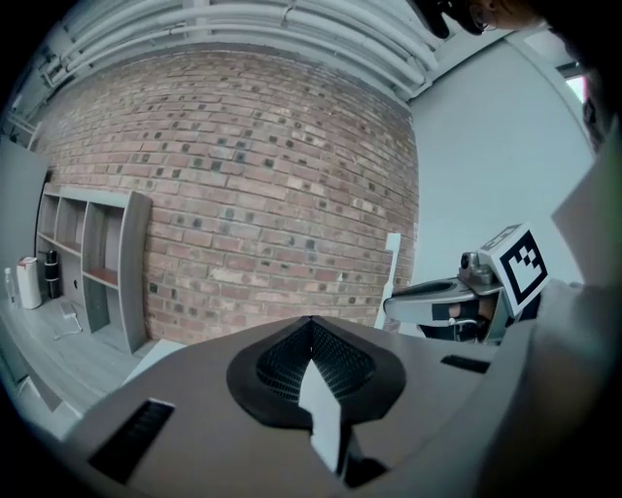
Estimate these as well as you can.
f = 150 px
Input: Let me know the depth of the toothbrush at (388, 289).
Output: about 16.8 cm
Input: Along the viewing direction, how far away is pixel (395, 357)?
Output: about 4.8 cm
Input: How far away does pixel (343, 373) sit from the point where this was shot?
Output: about 6.4 cm
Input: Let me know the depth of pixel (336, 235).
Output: about 63.4 cm
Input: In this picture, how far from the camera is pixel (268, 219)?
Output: about 54.1 cm
